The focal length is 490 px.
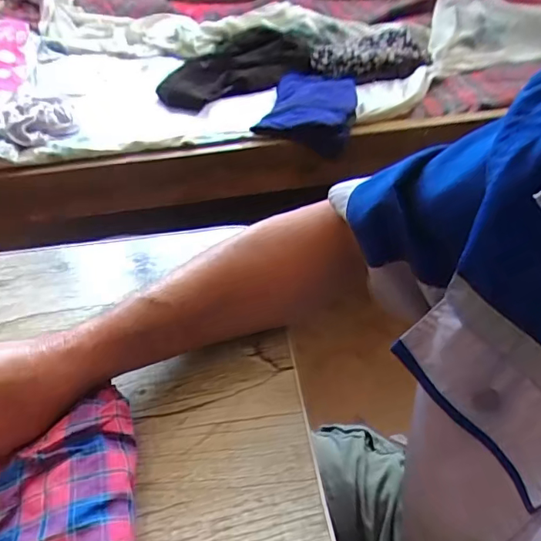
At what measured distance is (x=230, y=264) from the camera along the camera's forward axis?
36.9cm

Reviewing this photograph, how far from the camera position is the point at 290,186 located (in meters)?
1.094

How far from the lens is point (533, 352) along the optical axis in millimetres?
283

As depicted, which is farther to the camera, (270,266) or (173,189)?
(173,189)

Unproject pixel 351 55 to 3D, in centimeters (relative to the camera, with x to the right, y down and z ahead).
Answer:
(20.2, -53.2, 122.5)

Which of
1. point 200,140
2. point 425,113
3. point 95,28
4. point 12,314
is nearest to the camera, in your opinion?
point 12,314

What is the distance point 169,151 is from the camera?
1005 mm

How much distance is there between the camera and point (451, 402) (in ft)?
1.004

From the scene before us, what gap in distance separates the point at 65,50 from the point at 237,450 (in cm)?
155.0

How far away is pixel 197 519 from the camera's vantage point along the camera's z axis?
301mm

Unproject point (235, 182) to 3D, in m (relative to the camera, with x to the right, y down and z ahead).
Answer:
(-0.075, -0.190, 1.064)

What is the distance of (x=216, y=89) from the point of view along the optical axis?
45.69 inches

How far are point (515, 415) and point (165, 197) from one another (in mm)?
867

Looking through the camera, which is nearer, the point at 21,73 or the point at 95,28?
the point at 21,73

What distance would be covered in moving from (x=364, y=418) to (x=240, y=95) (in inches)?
31.87

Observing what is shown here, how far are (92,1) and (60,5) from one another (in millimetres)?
119

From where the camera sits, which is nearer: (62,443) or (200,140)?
(62,443)

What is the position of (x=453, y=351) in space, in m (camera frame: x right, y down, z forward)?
(0.111, 0.049, 0.300)

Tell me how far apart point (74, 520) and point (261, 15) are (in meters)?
1.495

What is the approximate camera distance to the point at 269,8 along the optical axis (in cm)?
145.6

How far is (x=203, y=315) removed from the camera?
0.353 meters

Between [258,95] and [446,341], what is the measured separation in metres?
1.032

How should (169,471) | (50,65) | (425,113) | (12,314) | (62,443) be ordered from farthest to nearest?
1. (50,65)
2. (425,113)
3. (12,314)
4. (169,471)
5. (62,443)
